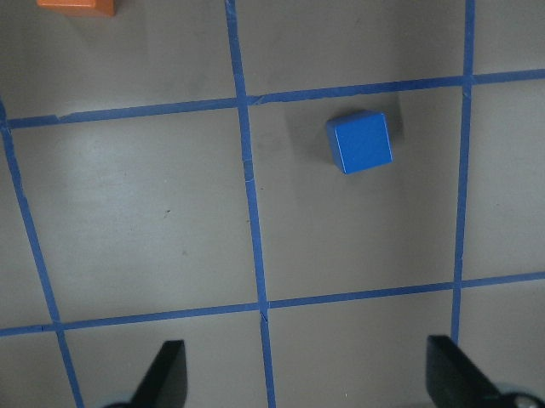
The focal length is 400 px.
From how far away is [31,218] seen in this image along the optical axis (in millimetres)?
433

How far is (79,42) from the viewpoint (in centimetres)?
38.7

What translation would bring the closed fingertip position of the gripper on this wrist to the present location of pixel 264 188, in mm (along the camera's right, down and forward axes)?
(-23, -75, 277)

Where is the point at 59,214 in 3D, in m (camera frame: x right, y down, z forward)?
(-0.236, 0.012, 0.434)

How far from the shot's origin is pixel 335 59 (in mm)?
403

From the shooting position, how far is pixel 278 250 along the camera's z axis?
0.459 metres

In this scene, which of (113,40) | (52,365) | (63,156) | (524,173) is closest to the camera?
(113,40)

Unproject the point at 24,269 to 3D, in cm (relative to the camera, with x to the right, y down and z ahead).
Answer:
(-28.5, 7.5, 45.0)

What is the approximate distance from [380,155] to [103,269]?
330mm

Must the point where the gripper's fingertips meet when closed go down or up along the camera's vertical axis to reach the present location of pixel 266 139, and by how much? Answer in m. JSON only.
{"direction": "up", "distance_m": 0.126}

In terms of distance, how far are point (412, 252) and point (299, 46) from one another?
26.5 cm

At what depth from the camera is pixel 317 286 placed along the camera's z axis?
0.474 m

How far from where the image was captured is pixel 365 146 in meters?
0.378

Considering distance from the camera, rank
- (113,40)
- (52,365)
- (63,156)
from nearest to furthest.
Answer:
(113,40)
(63,156)
(52,365)

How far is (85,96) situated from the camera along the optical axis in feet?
1.315

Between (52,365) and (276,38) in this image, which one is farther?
(52,365)

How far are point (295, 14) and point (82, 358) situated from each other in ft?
1.530

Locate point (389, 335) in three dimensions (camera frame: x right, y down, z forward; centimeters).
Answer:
(14.5, 16.6, 49.8)

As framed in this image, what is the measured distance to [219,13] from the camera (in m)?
0.386

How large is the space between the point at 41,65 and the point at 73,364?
0.350 metres

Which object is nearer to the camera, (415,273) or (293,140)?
(293,140)

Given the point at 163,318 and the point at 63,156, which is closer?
the point at 63,156

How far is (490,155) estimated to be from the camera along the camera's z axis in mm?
439

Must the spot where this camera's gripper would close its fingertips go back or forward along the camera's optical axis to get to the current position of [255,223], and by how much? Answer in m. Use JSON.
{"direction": "forward", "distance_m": 0.288}

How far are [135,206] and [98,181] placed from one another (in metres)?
0.047

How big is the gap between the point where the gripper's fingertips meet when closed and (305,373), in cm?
38.4

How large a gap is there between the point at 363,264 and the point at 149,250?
249mm
